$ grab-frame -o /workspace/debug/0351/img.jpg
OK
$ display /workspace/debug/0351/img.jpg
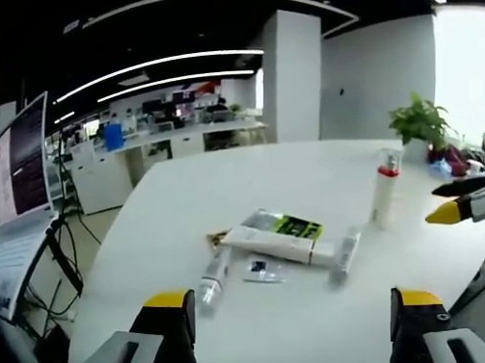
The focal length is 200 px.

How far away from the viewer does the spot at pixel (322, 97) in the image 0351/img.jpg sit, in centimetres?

around 335.1 centimeters

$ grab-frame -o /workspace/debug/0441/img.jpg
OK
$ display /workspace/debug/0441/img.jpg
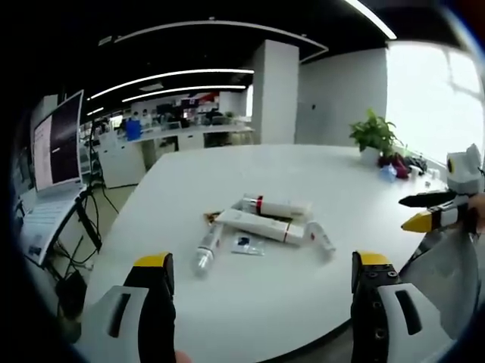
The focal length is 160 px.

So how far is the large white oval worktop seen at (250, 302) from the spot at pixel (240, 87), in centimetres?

around 609.6 centimeters

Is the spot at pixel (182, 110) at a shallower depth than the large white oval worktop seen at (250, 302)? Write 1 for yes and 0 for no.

0

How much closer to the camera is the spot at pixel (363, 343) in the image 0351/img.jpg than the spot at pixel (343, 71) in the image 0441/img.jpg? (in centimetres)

192.1 centimeters

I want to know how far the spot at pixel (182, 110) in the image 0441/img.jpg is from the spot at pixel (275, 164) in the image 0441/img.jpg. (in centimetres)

around 482.4 centimeters

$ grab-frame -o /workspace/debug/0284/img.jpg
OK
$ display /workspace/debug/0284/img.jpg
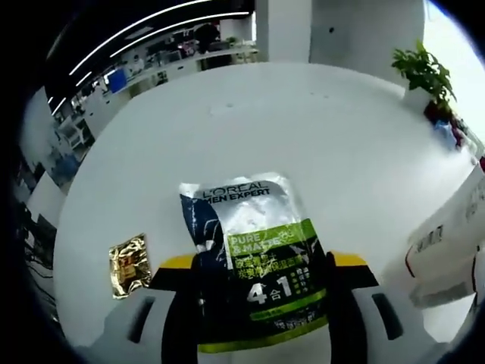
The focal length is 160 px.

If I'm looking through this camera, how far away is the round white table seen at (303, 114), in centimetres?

around 26.0 centimeters

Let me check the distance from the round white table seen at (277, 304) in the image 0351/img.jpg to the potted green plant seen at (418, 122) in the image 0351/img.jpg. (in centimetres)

around 103.7 centimeters

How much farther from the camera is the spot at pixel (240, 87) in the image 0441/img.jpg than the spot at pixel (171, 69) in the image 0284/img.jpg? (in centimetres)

362.5 centimeters

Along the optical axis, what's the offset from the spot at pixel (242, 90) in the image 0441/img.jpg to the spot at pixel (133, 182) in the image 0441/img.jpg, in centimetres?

around -295.1 centimeters

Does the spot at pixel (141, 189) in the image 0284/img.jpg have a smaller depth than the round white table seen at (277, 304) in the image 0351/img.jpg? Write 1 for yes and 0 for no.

1

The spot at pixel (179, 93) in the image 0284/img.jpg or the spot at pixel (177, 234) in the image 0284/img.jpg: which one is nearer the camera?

the spot at pixel (177, 234) in the image 0284/img.jpg

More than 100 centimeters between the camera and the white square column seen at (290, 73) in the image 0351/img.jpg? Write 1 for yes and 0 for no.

1

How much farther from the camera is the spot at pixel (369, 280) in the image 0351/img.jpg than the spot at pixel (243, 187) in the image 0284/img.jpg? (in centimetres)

8.7 centimeters

